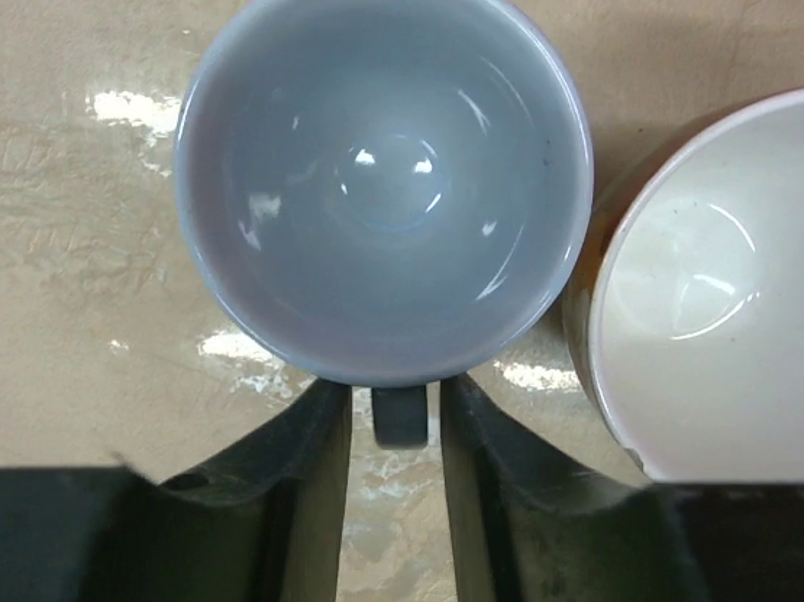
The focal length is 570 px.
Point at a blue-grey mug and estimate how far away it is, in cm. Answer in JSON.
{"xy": [386, 177], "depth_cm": 15.3}
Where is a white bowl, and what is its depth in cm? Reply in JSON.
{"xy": [722, 314], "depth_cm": 20.9}
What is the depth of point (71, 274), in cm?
21.7
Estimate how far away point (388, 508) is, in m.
0.239
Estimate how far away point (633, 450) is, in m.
0.143
